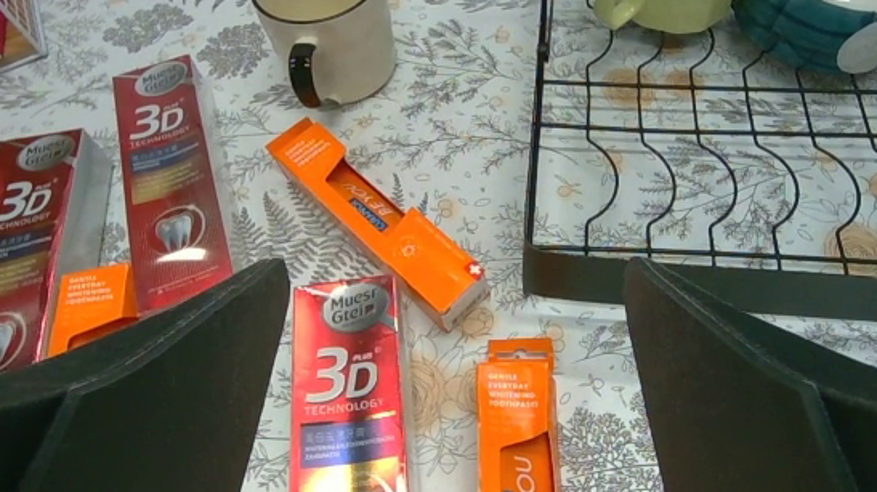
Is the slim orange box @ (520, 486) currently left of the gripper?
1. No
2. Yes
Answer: 1
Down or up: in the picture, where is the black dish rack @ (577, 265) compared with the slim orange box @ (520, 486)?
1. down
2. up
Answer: 2
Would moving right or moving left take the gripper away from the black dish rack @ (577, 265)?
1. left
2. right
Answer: 1
